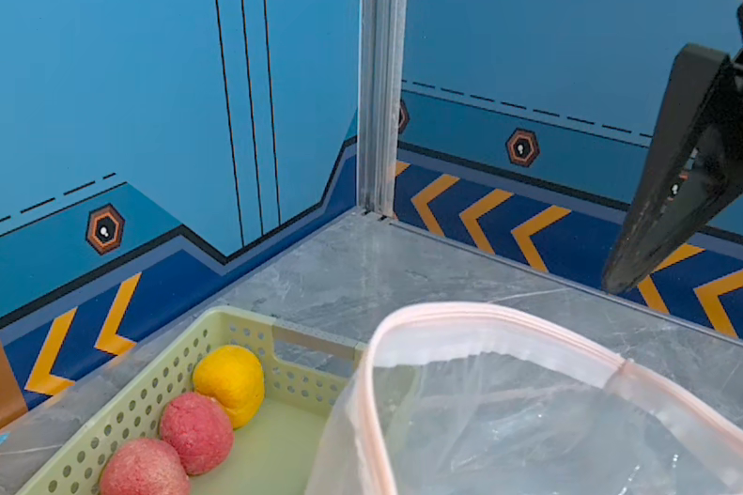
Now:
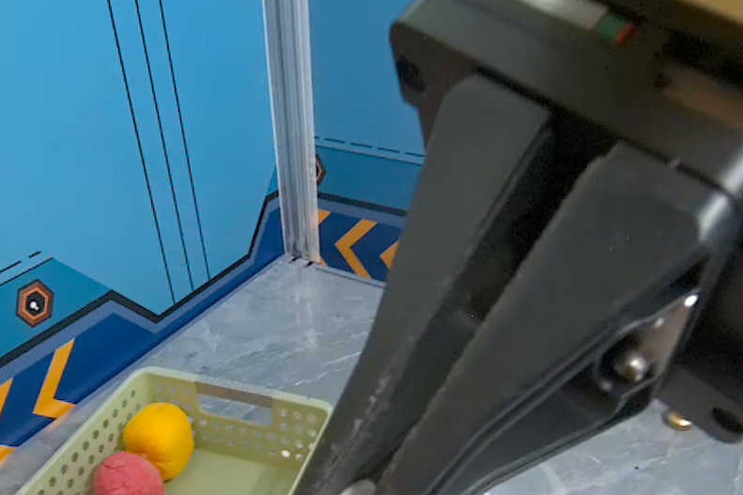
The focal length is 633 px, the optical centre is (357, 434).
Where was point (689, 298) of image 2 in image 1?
moved
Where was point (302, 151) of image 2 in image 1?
[387, 96]
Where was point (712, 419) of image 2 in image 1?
moved
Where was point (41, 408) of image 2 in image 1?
[103, 342]
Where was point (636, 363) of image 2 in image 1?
moved
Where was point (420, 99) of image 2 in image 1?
moved
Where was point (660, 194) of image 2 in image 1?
moved
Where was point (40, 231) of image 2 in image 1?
[117, 151]
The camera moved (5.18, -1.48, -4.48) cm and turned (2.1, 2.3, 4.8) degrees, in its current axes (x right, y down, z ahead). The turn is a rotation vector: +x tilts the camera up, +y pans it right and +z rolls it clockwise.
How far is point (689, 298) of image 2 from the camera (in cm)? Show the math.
Same point in image 1: it moved, so can't triangulate
Depth by eye ~ 10.7 cm
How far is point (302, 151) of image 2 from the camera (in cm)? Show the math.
Same point in image 1: (387, 96)
Lens distortion: small, but non-square pixels can throw off triangulation
Depth by eye ~ 93.8 cm
